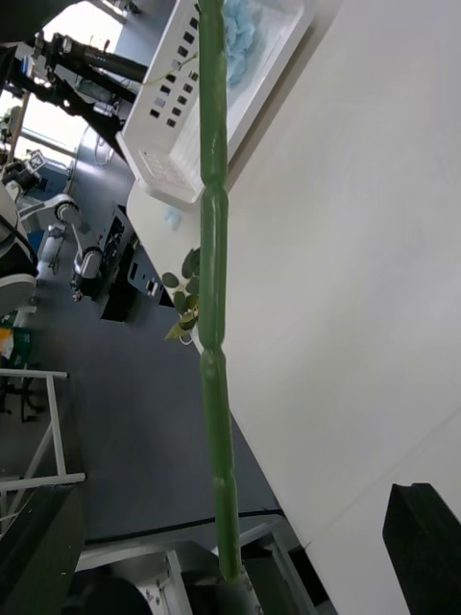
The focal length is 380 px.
Q: Give the depth of point (74,137) relative to the camera. Measure in mm. No need to be exact. Return JSON.
A: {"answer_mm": 4324}
Q: Give the depth of point (433,199) relative to the camera. Measure in mm. No need to be exact. Return JSON.
A: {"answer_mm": 374}
Q: Give the depth of point (127,0) relative to the camera. Measure in mm. No need to be exact. Return JSON.
A: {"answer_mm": 3639}
Q: Give the depth of point (355,46) relative to the camera. Measure in mm. No need to be exact. Return JSON.
A: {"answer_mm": 482}
Q: Give the depth of point (438,485) relative to the camera. Measure in mm. No need to be exact. Return JSON.
A: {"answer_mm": 331}
Q: Give the depth of point (375,546) relative to the camera. Measure in mm. No need to be exact. Return JSON.
A: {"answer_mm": 364}
Q: Point (394,176) — depth? Measure in mm. No need to be exact. Return JSON.
A: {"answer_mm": 411}
